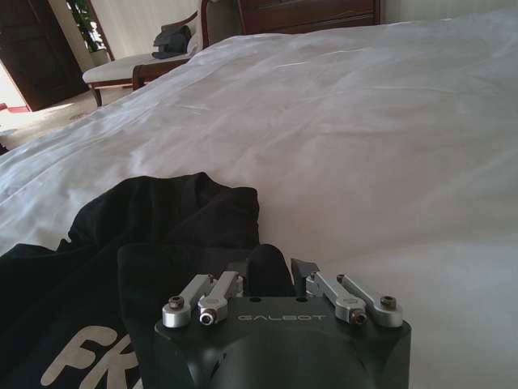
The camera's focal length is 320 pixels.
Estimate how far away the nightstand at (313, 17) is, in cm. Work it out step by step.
Real size ≈ 112.8 cm
Edges: (240, 17), (379, 17)
Apparent size = 379 − 240 = 139 px
Distance from the camera = focal length × real size ÷ apparent size = 320 × 112.8 ÷ 139 = 259.7 cm
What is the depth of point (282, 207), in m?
0.332
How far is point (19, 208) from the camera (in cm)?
43.2
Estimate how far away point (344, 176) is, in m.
0.354
